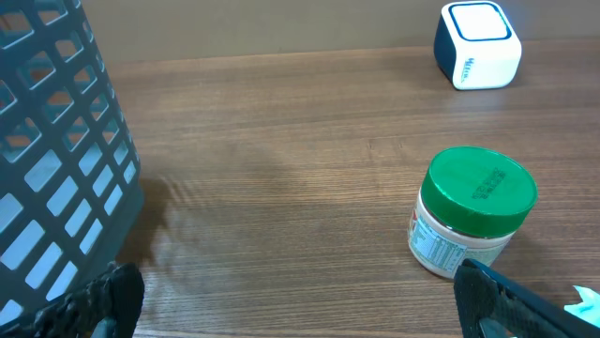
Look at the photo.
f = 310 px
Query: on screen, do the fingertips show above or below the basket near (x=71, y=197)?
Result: Below
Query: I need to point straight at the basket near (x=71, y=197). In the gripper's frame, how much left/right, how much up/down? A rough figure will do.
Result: Left 16cm, down 4cm
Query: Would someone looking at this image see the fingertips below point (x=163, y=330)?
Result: No
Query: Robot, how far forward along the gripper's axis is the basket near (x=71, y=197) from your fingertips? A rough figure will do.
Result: Approximately 10cm
